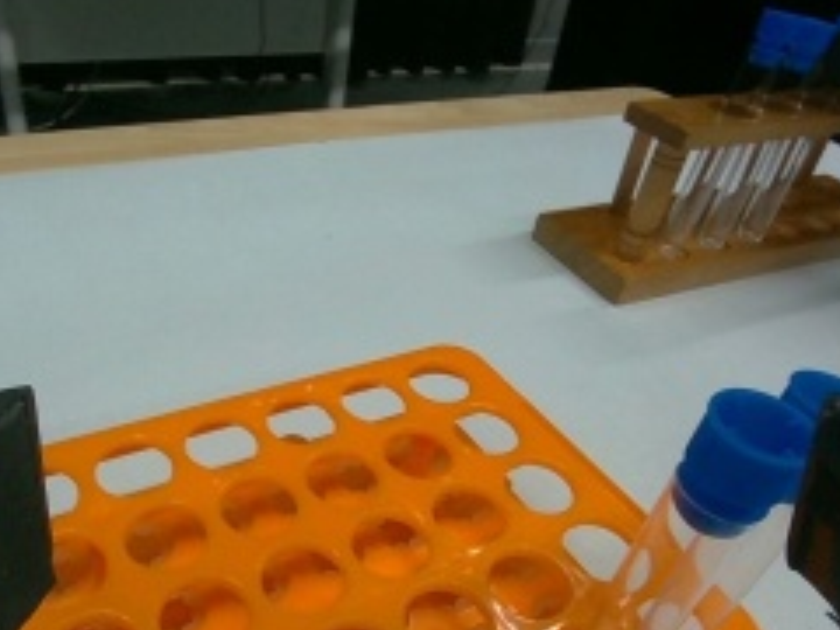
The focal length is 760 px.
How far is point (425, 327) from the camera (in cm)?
32.9
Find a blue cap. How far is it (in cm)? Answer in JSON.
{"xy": [740, 467], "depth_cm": 10.9}
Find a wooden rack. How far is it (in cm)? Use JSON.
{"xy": [610, 243], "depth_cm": 37.7}
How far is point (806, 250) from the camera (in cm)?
41.1
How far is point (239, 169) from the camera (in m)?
0.427
